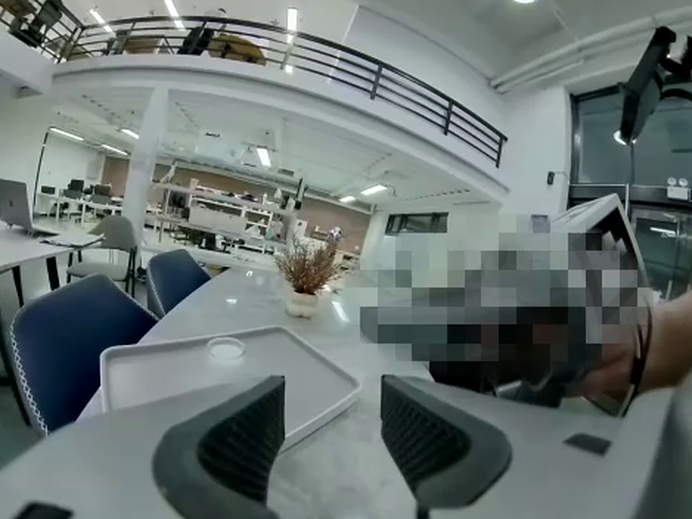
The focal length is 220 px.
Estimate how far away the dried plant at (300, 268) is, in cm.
66.0
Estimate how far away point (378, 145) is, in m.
2.749
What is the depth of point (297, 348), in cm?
48.9
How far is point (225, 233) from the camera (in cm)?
257.6
